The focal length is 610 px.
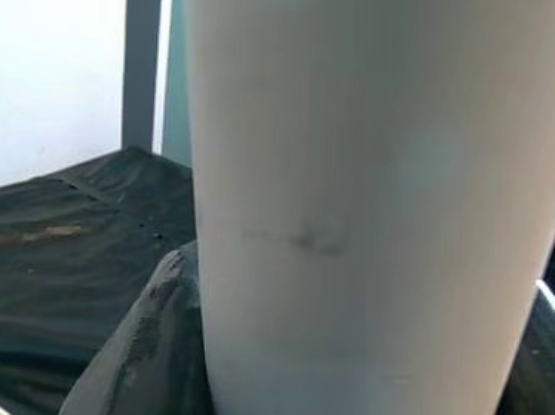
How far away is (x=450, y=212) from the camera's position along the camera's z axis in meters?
0.05

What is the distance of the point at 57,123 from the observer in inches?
32.13

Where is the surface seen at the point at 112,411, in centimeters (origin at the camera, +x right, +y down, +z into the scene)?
(-1.6, 2.0, 5.7)

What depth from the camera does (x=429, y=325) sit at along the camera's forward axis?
54mm

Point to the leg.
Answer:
[389,180]

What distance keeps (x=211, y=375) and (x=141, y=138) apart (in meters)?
0.92

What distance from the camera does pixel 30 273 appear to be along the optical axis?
0.61 m

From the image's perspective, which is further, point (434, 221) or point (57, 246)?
point (57, 246)

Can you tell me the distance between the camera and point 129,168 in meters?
0.87

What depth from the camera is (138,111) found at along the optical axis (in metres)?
0.94

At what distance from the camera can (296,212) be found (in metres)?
0.05

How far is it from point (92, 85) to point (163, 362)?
84.4 cm

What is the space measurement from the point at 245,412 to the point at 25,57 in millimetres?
785

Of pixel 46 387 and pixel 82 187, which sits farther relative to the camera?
pixel 82 187

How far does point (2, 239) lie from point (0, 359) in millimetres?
228

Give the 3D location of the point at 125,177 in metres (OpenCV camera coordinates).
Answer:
(-0.212, -0.042, 0.846)

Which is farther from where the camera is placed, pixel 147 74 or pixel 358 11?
pixel 147 74

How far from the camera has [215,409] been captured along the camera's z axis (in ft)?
0.21
